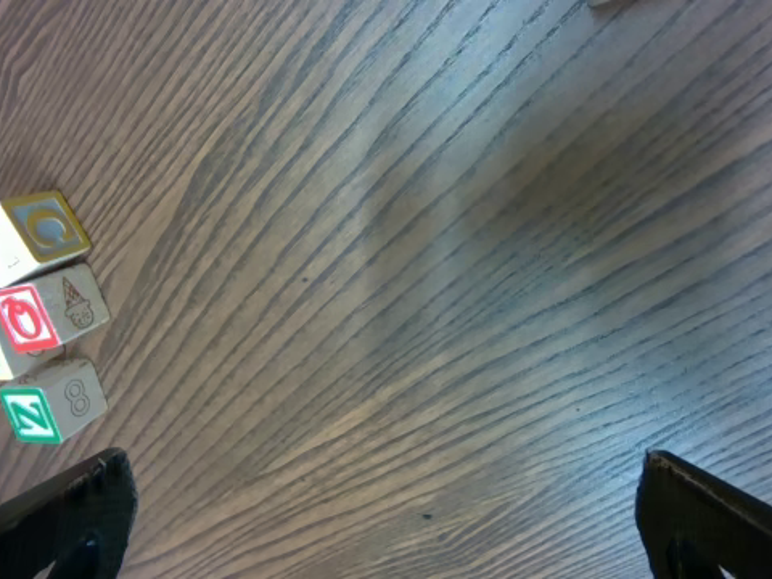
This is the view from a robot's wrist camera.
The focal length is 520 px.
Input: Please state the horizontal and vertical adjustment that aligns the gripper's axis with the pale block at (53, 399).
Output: To line the gripper up with the pale block at (53, 399) in its own frame, it should move 159 millimetres to the left and 82 millimetres down.
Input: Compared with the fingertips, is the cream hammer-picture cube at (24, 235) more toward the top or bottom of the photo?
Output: The cream hammer-picture cube at (24, 235) is closer to the top edge than the fingertips.
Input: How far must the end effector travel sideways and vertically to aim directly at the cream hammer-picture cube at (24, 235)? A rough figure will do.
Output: 148 millimetres to the left and 2 millimetres up in the gripper frame.
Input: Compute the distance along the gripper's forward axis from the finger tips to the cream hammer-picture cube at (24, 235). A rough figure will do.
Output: 129 millimetres or so.
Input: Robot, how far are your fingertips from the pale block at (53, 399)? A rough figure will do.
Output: roughly 222 millimetres
